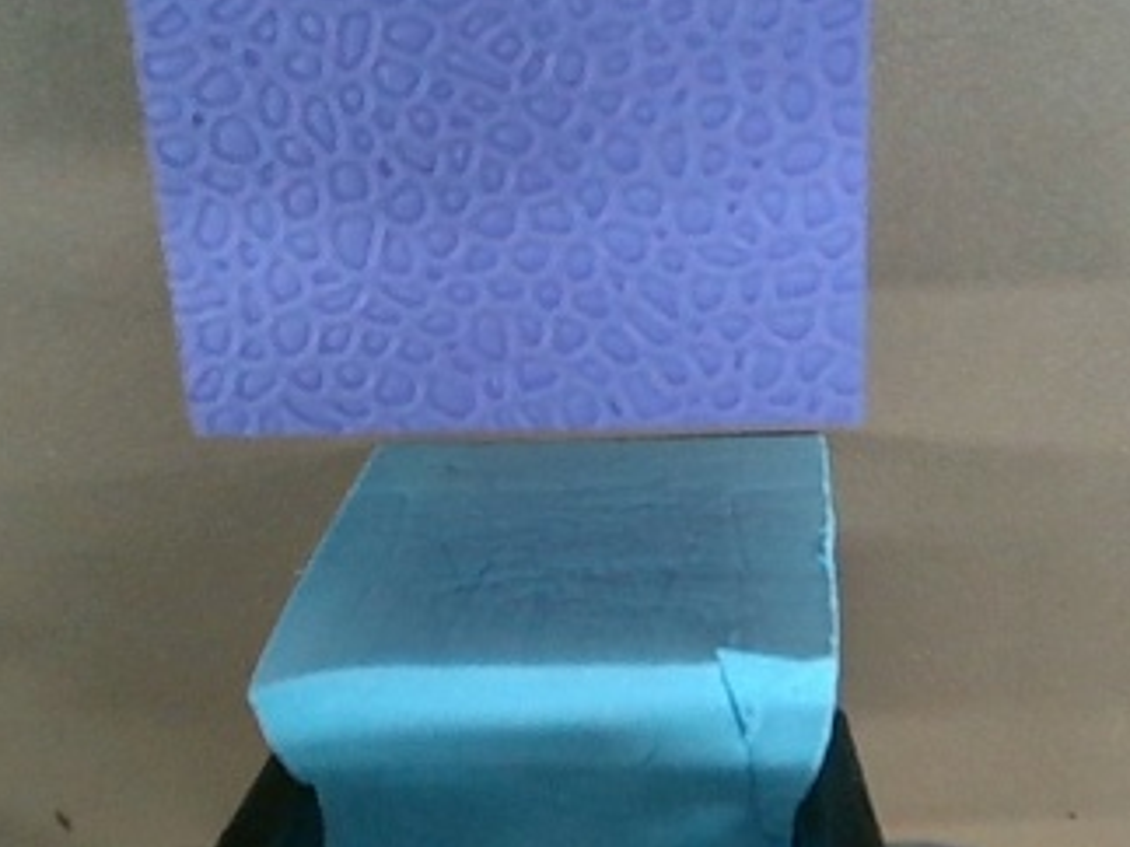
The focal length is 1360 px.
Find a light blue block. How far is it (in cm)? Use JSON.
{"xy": [547, 677], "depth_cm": 13.4}
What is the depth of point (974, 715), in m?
0.20
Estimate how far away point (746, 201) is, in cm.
11.0
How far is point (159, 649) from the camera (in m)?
0.20
